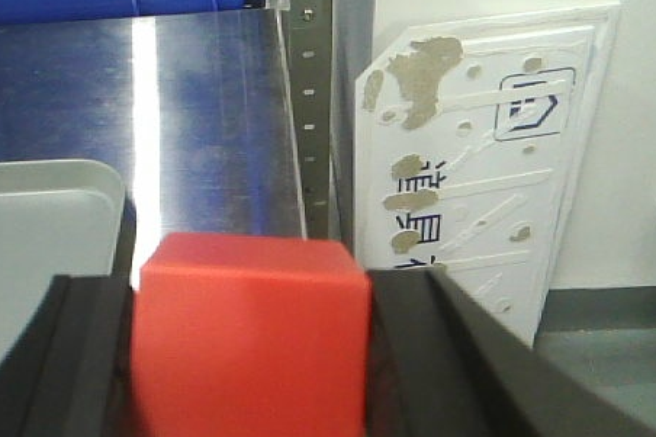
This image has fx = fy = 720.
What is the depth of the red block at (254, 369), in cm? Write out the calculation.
Real span ~ 3.2 cm
Opposite edges: (131, 363), (364, 375)
Span in pixels = sqrt((364 - 131)**2 + (375 - 363)**2) = 233 px
Depth = focal length * real span / span in pixels = 720 * 3.2 / 233 = 9.9 cm
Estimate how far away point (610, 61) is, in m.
0.88
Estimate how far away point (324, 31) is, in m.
0.77
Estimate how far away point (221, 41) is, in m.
0.57
